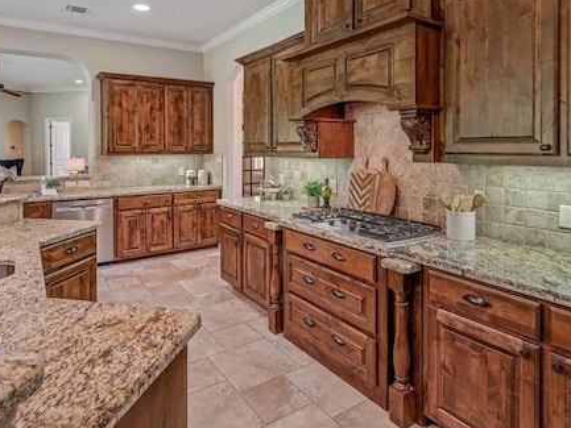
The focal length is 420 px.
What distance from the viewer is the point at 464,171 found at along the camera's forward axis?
2.62 metres

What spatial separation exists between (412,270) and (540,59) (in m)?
1.16

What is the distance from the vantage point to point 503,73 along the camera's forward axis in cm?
208

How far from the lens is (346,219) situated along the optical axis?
299 centimetres

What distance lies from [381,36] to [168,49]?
4441 mm

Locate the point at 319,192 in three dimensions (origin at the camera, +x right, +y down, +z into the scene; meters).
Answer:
(0.30, -0.19, 3.72)

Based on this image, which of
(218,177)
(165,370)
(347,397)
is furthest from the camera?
(218,177)

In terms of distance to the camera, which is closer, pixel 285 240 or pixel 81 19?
pixel 285 240

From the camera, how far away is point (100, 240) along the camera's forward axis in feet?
17.2

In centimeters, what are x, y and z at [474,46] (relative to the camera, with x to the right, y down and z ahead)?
(100, -89, 220)

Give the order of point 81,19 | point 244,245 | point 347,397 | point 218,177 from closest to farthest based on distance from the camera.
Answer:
point 347,397
point 244,245
point 81,19
point 218,177

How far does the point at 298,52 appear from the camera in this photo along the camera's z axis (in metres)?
3.13

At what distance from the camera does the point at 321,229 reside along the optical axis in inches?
108

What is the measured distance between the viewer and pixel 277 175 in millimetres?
4686

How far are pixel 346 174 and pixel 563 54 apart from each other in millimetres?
1957

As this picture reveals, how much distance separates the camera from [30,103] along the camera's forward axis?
11.3 metres

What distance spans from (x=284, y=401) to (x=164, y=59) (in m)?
5.16

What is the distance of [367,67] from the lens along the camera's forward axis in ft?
8.60

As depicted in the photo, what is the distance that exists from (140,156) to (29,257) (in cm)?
403

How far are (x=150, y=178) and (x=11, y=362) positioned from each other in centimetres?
593

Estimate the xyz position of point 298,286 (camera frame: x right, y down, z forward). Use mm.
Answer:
(94, 520, 3060)

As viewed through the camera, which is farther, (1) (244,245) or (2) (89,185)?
(2) (89,185)

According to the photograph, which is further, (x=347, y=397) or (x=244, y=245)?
(x=244, y=245)
